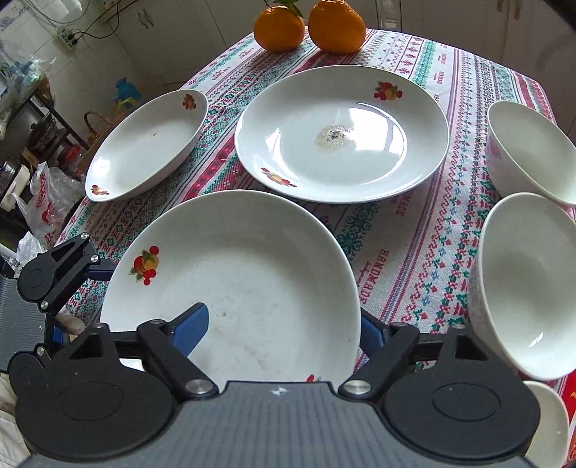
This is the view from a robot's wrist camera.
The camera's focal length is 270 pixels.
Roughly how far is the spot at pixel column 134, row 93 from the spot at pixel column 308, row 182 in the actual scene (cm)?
Roughly 169.3 centimetres
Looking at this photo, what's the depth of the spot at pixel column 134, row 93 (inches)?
Roughly 50.9 inches
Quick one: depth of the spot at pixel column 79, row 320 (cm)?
Roughly 20.0 centimetres
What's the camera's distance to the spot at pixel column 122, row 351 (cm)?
Roughly 8.0 centimetres
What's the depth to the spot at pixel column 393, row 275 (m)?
Roughly 0.165 metres
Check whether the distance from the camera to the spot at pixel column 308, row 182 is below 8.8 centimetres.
No
